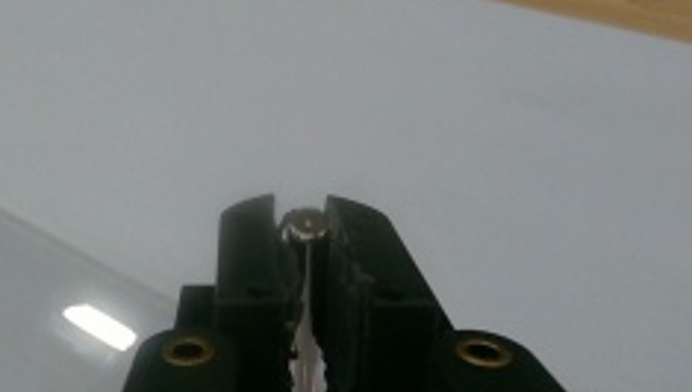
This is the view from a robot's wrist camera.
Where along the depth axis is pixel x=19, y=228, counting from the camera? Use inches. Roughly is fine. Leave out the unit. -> 7
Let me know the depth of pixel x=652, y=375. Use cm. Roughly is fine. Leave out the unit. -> 16
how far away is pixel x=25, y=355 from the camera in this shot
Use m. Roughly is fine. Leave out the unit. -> 0.15
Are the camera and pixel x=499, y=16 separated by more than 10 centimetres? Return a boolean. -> true
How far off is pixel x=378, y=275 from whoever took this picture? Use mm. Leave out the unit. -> 82
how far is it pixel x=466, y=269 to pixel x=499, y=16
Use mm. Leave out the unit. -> 136
